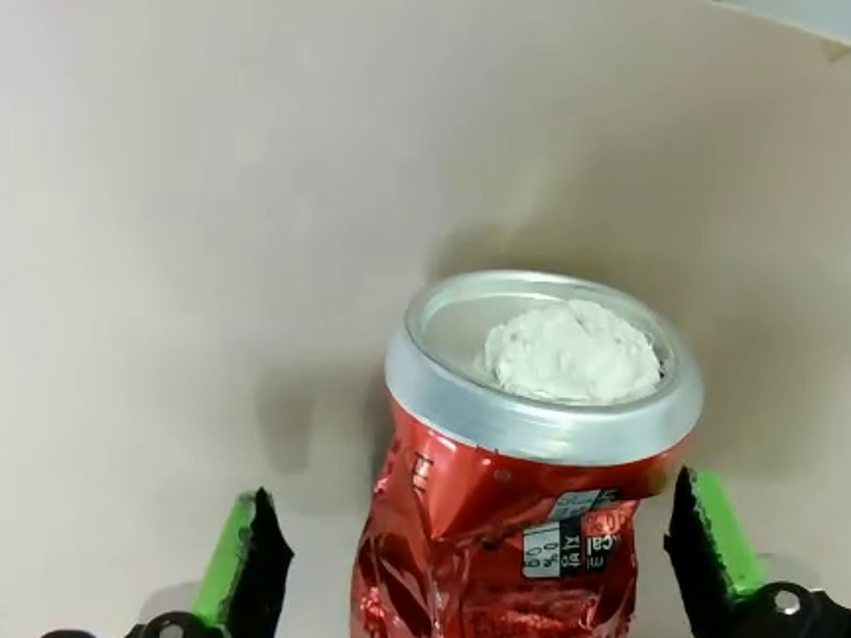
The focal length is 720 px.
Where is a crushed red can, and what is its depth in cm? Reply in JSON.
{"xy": [491, 583], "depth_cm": 11.2}
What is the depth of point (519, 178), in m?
0.122
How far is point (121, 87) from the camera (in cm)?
11.7
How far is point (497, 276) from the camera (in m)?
0.125
